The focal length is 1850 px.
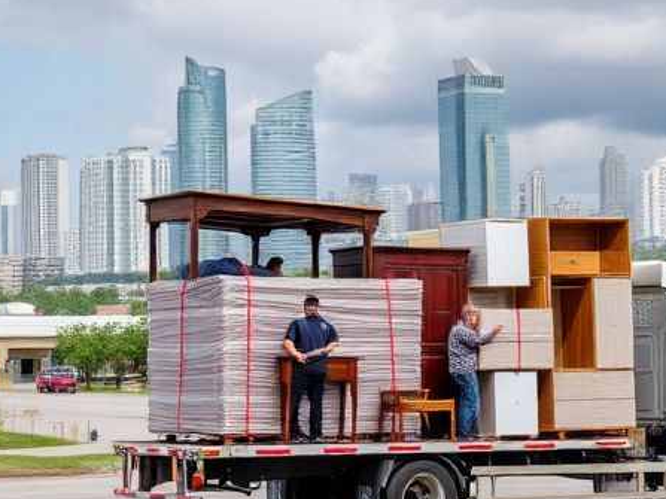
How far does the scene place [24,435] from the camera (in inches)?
2279

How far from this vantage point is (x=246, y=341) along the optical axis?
65.8 ft

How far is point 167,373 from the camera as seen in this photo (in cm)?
2108

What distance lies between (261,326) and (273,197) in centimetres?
171

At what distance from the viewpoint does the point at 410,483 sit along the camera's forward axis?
21.0m

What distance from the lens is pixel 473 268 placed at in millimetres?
22534

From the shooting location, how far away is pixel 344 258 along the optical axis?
22.1 metres

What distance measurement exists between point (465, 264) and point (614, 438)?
109 inches

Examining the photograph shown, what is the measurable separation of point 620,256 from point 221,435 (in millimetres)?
5716

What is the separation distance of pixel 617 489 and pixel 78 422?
49.6 meters

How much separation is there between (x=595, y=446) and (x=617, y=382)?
0.89 metres

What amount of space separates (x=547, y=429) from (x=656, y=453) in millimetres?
1526

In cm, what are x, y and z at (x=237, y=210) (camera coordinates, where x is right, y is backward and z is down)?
(-107, -2077, -43)

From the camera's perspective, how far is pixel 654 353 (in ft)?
75.3

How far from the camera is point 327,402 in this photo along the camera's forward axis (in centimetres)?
2089

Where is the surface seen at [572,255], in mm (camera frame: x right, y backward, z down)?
(2930, -22608, 73)

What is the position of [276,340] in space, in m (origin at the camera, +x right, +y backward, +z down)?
(-0.62, -20.30, 0.99)

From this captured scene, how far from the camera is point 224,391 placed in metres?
19.9
